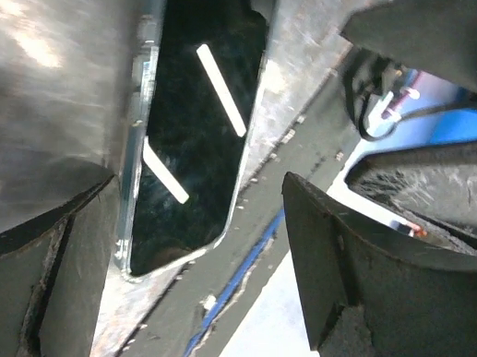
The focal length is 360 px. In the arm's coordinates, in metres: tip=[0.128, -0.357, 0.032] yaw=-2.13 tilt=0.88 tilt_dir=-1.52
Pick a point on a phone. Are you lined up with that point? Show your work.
Phone: pixel (210, 5)
Spot straight below the gripper: (172, 166)
Offset right in the picture ≈ 0.021 m
Offset up in the picture ≈ 0.066 m
Picture right, in the arm's axes = (cos(yaw), sin(yaw)) = (cos(-2.13), sin(-2.13)) = (-0.531, -0.848)
Picture up, in the arm's axes = (-sin(yaw), cos(yaw)) = (0.848, -0.531)
Move = offset right × picture right + offset up × picture up = 0.021 × (-0.531, -0.848) + 0.066 × (0.848, -0.531) = (0.045, -0.053) m
New position = tip + move = (0.128, -0.357) + (0.045, -0.053) = (0.173, -0.410) m
Length of the move = √(0.045² + (-0.053)²) = 0.070 m
Lined up (within 0.02 m)? 0.070 ≥ 0.02, so no
